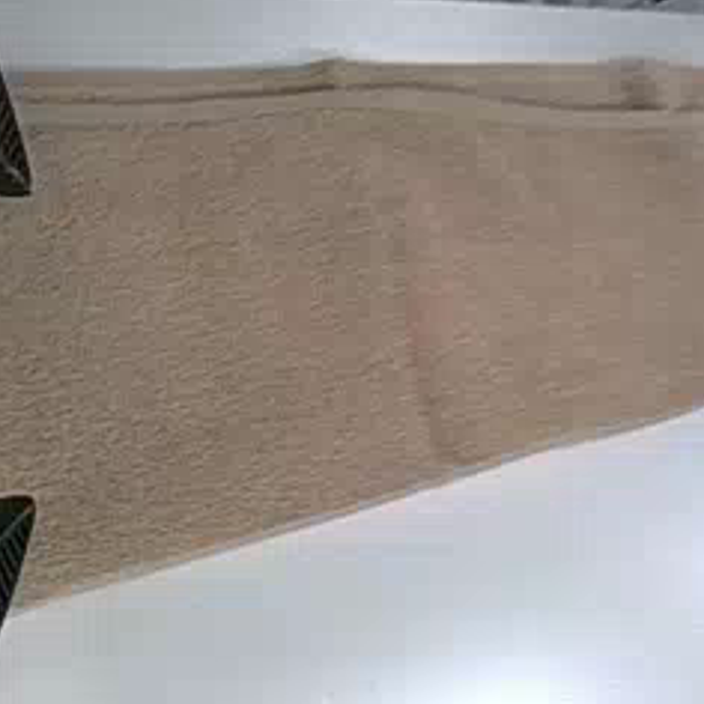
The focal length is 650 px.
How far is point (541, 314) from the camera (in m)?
0.290
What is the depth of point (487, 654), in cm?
26.2
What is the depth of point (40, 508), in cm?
19.7
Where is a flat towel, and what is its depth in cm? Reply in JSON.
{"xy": [269, 314], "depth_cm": 24.0}
